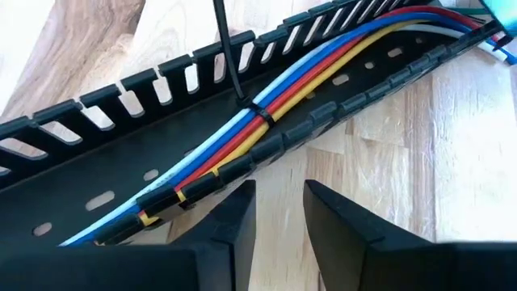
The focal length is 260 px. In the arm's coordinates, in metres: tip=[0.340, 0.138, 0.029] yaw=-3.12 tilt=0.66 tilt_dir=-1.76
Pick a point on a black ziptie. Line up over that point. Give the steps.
Black ziptie: pixel (260, 111)
Going straight down, the gripper lands at: (269, 201)
Offset right in the picture: about -0.009 m
Offset up in the picture: about 0.039 m
Picture right, in the arm's axes = (cos(yaw), sin(yaw)) = (cos(-3.12), sin(-3.12)) = (-1.000, -0.022)
Picture up, in the arm's axes = (-sin(yaw), cos(yaw)) = (0.022, -1.000)
Move = offset right * picture right + offset up * picture up = -0.009 * (-1.000, -0.022) + 0.039 * (0.022, -1.000) = (0.010, -0.039) m
Target = tip + move = (0.340, 0.138) + (0.010, -0.039) = (0.350, 0.099) m
Length of the move = sqrt(0.010^2 + (-0.039)^2) = 0.040 m
Lined up to begin with (within 0.02 m)? 0.040 >= 0.02, so no
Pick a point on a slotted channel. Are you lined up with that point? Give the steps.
Slotted channel: pixel (121, 150)
Going straight down, the gripper lands at: (269, 201)
Offset right in the picture: about -0.074 m
Offset up in the picture: about 0.022 m
Picture right, in the arm's axes = (cos(yaw), sin(yaw)) = (cos(-3.12), sin(-3.12)) = (-1.000, -0.022)
Picture up, in the arm's axes = (-sin(yaw), cos(yaw)) = (0.022, -1.000)
Move = offset right * picture right + offset up * picture up = -0.074 * (-1.000, -0.022) + 0.022 * (0.022, -1.000) = (0.074, -0.020) m
Target = tip + move = (0.340, 0.138) + (0.074, -0.020) = (0.414, 0.118) m
Length of the move = sqrt(0.074^2 + (-0.020)^2) = 0.077 m
Lined up (within 0.02 m)? 0.077 >= 0.02, so no
